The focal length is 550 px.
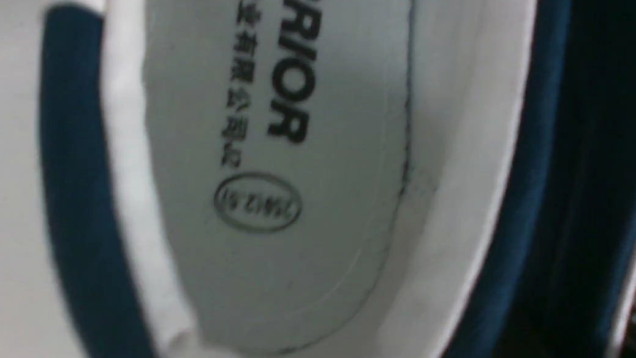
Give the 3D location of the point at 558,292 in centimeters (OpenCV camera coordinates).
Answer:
(4.1, 1.9, 9.5)

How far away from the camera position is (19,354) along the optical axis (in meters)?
0.18

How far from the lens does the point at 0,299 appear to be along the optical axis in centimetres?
18.1

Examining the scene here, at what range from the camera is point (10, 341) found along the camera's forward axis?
0.18 m

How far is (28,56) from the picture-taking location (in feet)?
0.62

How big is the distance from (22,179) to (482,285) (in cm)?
16.4

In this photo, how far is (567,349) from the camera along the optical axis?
0.09m

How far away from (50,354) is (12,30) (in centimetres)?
11.0

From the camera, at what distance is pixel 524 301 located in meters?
0.10

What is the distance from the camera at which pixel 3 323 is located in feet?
0.59

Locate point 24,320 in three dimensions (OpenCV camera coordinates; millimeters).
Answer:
(-98, 47, 182)

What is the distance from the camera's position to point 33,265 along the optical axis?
18.4cm

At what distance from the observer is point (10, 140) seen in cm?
18.5

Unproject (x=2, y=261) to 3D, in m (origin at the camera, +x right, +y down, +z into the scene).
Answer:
(-0.105, 0.027, 0.182)

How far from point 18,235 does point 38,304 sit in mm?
24
